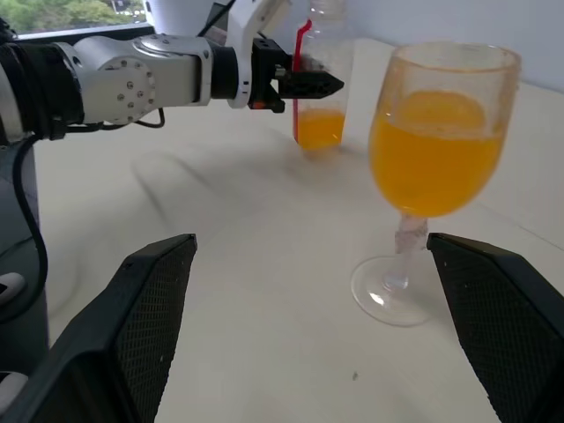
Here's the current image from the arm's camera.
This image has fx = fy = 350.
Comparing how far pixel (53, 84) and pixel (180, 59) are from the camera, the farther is pixel (180, 59).
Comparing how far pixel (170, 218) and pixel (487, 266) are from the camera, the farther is pixel (170, 218).
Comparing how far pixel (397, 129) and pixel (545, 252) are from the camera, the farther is pixel (545, 252).
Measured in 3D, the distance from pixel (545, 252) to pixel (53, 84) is 16.0 inches.
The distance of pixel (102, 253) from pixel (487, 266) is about 11.9 inches.
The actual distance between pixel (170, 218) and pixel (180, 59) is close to 5.7 inches.
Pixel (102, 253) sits 11.9 inches from the camera.
